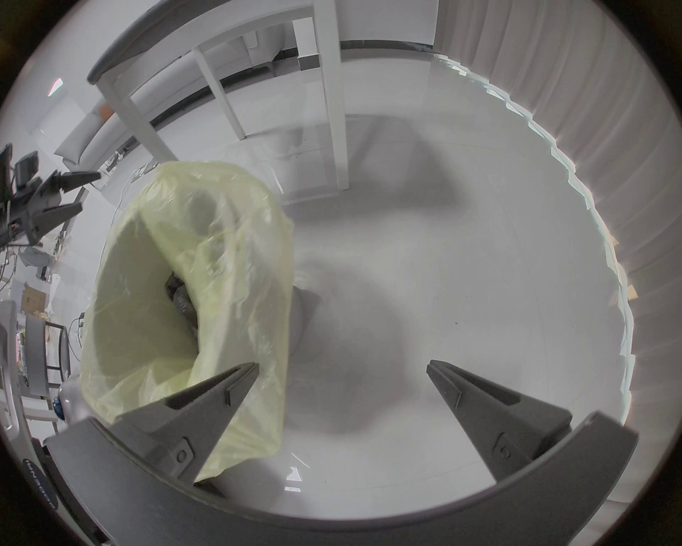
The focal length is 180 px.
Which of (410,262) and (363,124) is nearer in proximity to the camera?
(410,262)

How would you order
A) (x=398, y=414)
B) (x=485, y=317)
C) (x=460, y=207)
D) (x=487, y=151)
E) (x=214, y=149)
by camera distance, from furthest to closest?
(x=214, y=149)
(x=487, y=151)
(x=460, y=207)
(x=485, y=317)
(x=398, y=414)

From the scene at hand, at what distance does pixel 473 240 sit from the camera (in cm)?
33.7

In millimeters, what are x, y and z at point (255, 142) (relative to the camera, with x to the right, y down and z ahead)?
(-290, -448, 516)

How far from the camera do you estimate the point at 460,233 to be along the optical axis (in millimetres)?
345

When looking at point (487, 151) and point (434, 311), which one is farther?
point (487, 151)

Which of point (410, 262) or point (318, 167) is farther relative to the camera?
point (318, 167)

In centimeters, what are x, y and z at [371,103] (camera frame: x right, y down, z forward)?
(11.8, -64.3, 54.2)

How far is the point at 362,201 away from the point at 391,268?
165mm

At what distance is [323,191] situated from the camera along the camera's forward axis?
0.407 meters

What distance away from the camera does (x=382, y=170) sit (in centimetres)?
41.5

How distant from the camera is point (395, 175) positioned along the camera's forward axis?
16.02 inches

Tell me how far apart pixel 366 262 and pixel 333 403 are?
0.839 ft

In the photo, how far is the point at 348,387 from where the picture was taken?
0.905 ft

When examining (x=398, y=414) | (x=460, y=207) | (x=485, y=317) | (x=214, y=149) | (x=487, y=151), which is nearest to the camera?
(x=398, y=414)

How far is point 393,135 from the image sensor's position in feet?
1.521

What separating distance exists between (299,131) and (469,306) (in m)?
0.677

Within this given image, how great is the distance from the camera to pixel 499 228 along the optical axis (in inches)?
13.41

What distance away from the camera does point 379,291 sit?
0.324m

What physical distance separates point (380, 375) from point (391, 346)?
0.170 ft

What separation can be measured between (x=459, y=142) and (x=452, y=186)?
232 millimetres

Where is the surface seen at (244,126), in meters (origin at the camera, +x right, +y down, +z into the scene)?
(-0.389, -0.597, 0.573)

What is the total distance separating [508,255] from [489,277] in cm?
8.6
